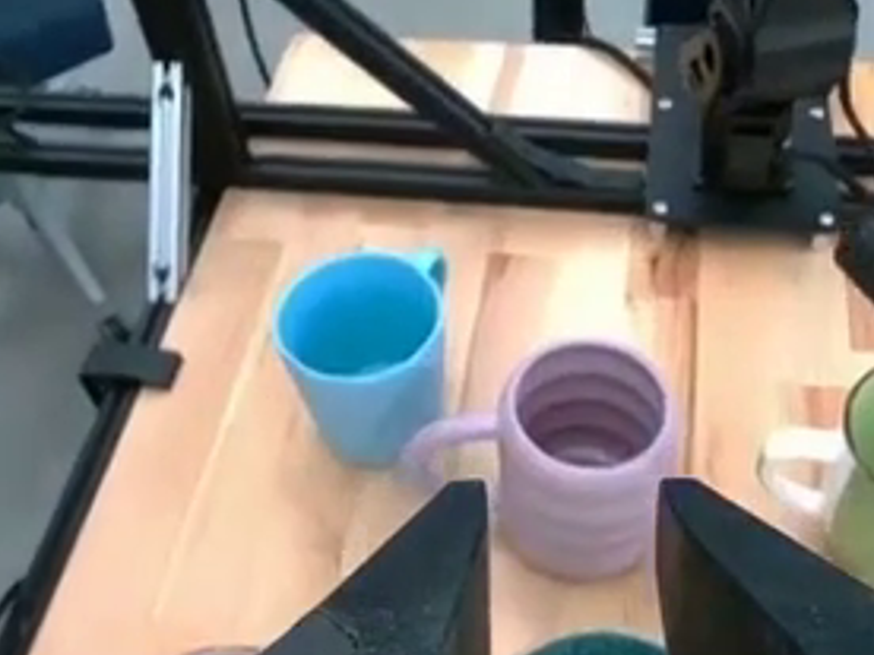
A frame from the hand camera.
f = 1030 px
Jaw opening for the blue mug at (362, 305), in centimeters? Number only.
8.8

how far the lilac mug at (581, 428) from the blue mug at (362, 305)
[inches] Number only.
5.6

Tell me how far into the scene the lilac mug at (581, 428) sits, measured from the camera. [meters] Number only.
0.527

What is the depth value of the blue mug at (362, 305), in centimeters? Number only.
57.4

